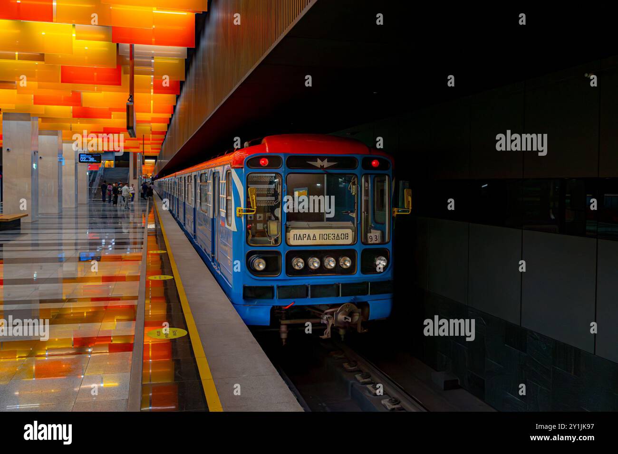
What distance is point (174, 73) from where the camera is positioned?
18.0 metres

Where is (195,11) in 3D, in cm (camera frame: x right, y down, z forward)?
(-231, -439, 1136)

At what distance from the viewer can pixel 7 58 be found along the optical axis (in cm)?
1596

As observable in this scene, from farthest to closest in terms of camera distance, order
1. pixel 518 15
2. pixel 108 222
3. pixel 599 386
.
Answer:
pixel 108 222 > pixel 599 386 > pixel 518 15

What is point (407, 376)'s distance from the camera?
931 centimetres

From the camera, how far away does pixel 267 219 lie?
7852 mm

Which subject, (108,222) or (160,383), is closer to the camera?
(160,383)

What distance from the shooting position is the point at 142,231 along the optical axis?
2139 centimetres

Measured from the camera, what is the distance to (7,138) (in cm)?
2331

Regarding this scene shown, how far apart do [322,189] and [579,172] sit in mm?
3299

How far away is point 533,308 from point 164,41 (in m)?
9.46

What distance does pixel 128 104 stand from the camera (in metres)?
11.9

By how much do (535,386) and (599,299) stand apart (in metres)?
1.56

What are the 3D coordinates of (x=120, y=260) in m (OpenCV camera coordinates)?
(-4.60, 0.82, 13.56)

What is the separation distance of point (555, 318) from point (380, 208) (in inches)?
110

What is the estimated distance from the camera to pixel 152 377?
5137mm

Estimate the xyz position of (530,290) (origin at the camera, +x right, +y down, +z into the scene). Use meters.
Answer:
(2.87, 0.82, 7.22)

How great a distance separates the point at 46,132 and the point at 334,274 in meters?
27.6

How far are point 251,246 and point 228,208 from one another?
0.77m

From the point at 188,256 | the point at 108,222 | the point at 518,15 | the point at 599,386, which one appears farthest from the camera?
the point at 108,222

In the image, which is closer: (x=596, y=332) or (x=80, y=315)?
(x=596, y=332)

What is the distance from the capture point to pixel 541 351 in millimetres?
6926

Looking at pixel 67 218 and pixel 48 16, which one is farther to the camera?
pixel 67 218
